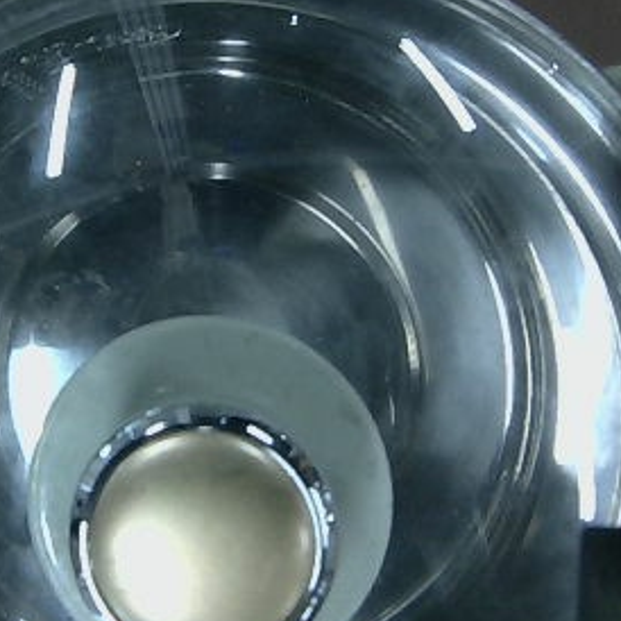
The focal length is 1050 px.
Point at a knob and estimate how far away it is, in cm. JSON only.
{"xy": [200, 540], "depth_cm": 17.2}
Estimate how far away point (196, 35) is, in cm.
27.1
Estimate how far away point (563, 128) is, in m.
0.243
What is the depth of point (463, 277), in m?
0.304
